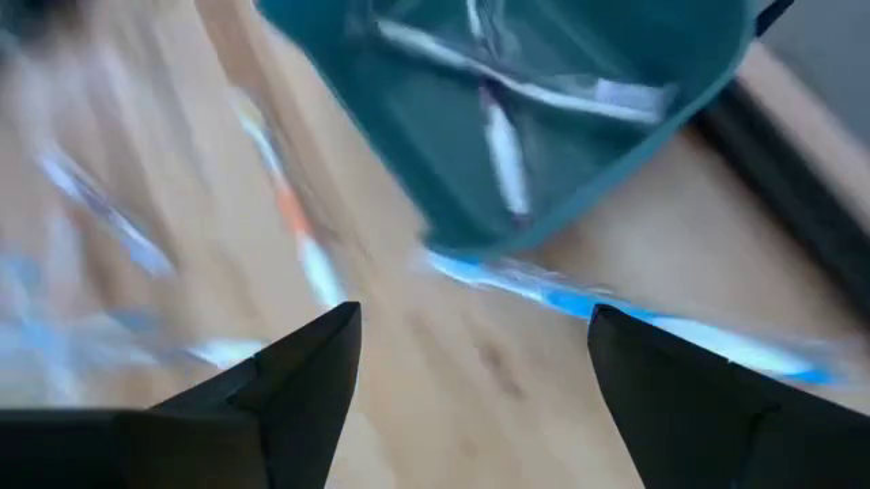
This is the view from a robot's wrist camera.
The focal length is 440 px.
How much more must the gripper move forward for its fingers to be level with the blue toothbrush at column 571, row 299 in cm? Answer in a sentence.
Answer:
The fingertips would come level with the blue toothbrush at column 571, row 299 after a forward move of 10 centimetres.
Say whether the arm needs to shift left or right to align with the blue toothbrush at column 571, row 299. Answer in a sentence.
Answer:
For alignment with the blue toothbrush at column 571, row 299, the direction of travel is right.
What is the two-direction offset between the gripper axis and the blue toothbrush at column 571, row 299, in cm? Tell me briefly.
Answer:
Move the gripper 6 centimetres right and 5 centimetres down.
